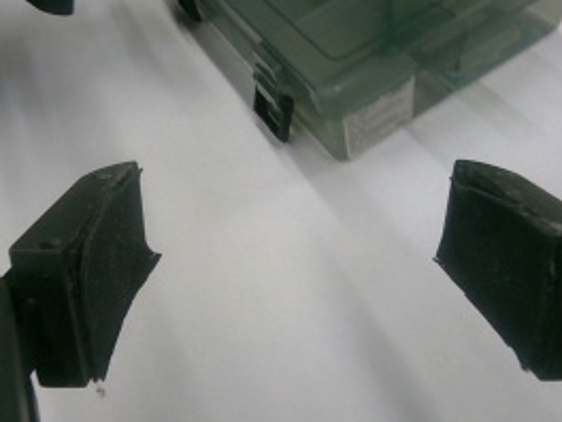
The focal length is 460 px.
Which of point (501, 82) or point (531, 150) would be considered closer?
point (531, 150)

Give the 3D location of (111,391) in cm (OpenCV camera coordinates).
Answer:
(-6.5, 6.9, 17.6)

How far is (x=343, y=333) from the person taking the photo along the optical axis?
0.17 metres

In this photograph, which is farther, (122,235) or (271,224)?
(271,224)

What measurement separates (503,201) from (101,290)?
73mm

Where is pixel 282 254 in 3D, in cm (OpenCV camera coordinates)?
(0.0, 1.8, 19.0)

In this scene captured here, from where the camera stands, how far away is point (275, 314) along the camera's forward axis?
17.8 cm

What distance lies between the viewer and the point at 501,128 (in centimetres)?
20.1

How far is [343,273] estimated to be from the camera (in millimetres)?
181

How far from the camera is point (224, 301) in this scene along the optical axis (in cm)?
18.5

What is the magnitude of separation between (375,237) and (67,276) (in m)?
0.14

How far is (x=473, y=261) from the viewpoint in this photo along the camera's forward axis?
95 mm

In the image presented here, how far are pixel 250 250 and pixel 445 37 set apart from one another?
4.49 inches

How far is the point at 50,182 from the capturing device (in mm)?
240

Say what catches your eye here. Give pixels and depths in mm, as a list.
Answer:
- box [386,20]: 188 mm

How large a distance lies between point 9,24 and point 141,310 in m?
0.27

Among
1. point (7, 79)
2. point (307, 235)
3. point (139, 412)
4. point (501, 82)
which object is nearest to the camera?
point (139, 412)

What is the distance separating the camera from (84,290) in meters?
0.07
